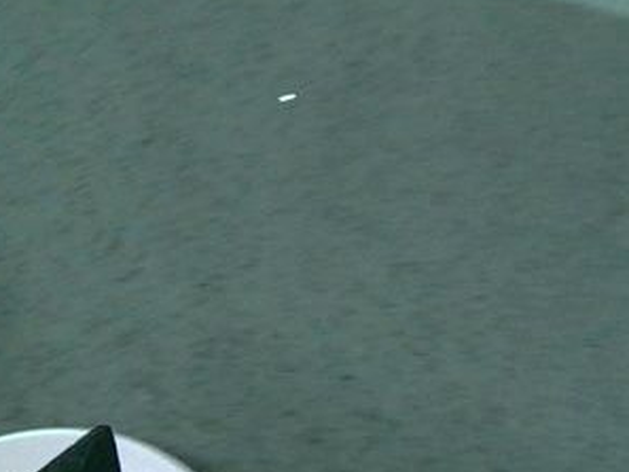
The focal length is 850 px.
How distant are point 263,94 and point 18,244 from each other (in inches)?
4.94

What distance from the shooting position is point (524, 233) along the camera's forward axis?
0.34m

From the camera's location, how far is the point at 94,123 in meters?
0.38

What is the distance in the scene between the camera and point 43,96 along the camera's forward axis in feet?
1.29

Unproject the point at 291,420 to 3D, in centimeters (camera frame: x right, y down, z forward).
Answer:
(-0.8, 6.5, 29.8)

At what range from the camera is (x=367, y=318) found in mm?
322

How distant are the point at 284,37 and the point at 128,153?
0.10 metres

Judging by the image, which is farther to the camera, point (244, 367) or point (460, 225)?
point (460, 225)

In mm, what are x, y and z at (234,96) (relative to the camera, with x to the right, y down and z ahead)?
(-36, -64, 391)

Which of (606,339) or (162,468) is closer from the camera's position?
(162,468)

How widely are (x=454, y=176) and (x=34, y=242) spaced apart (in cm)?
17.5

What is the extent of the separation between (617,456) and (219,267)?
165 mm

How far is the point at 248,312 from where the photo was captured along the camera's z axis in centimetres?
32.4

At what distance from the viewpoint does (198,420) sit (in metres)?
0.30

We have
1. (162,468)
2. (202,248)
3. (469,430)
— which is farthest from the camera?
(202,248)

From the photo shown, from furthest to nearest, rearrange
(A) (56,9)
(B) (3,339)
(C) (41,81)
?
(A) (56,9) > (C) (41,81) > (B) (3,339)

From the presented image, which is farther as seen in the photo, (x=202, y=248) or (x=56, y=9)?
(x=56, y=9)

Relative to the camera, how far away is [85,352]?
316 millimetres

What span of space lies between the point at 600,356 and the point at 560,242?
0.176 feet

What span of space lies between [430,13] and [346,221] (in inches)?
5.34

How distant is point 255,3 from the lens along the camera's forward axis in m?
0.43

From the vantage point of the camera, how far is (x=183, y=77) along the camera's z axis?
39.8cm

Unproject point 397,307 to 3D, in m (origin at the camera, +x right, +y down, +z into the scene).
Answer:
(0.032, 0.028, 0.324)
